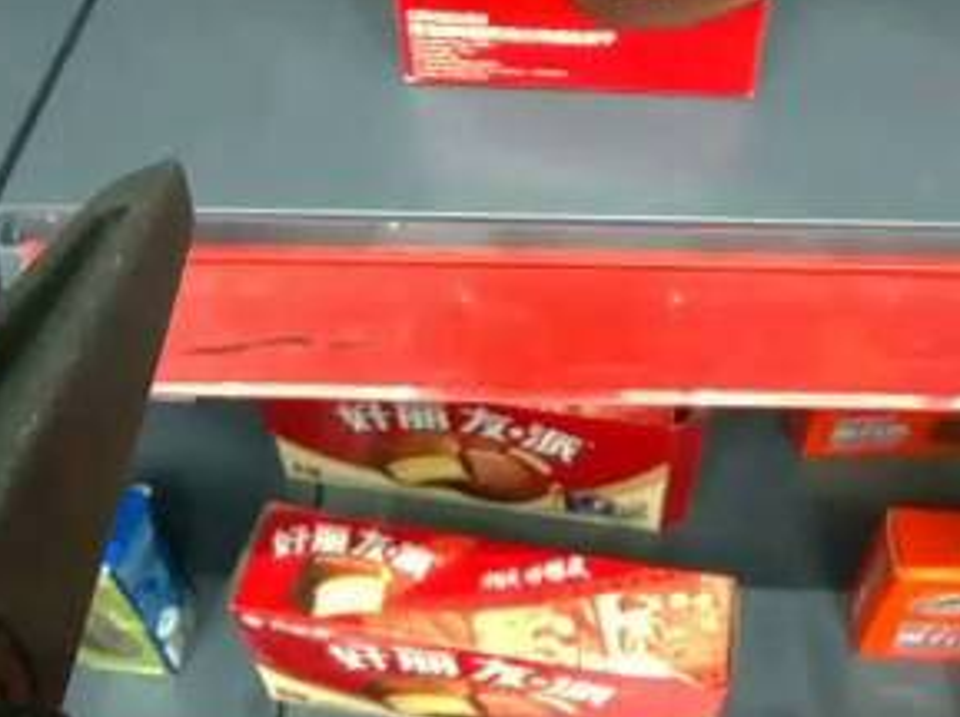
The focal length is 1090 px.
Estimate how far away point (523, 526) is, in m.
0.69
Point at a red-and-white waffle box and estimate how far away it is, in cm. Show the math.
Position in the image: (582, 463)
Edges: (282, 457), (697, 470)
Span in pixels = sqrt((697 - 282)^2 + (470 - 457)^2) = 415 px
True span ≈ 26.5 cm
Depth = focal length * true span / span in pixels = 1090 * 26.5 / 415 = 69.6 cm
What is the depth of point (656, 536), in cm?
68.5
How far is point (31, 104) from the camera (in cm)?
31.9
